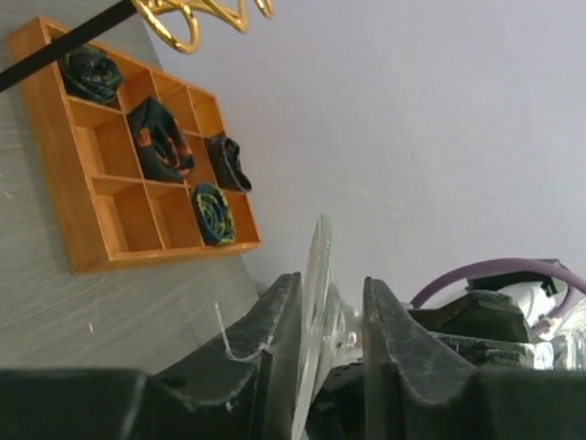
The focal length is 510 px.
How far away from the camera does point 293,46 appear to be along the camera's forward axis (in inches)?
32.38

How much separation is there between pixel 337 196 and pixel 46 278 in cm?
47.9

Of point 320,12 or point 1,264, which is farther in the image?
point 320,12

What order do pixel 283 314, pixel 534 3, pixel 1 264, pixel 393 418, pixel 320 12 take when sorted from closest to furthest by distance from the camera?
pixel 393 418
pixel 283 314
pixel 1 264
pixel 534 3
pixel 320 12

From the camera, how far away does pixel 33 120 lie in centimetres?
53.5

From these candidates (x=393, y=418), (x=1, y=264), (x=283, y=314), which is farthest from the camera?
(x=1, y=264)

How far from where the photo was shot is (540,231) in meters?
0.763

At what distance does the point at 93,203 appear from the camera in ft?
1.662

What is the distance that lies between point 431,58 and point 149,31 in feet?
1.476

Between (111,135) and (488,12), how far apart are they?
1.803ft

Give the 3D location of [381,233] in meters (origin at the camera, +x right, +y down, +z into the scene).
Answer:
(0.147, 0.022, 0.838)

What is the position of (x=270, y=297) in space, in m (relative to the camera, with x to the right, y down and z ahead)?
(-0.005, 0.018, 0.123)

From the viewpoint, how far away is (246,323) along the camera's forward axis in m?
0.105

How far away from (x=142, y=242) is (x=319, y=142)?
0.361 metres

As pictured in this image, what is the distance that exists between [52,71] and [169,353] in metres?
0.324

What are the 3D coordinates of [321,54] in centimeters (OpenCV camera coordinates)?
(4.6, -26.2, 81.2)

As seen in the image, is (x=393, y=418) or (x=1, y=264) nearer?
(x=393, y=418)

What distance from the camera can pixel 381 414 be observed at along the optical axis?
0.094 m

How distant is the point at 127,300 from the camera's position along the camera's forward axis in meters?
0.570

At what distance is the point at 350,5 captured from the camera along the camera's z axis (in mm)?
785

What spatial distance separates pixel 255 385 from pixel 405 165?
0.762 metres

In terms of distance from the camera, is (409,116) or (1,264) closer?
(1,264)

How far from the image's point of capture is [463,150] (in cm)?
77.7
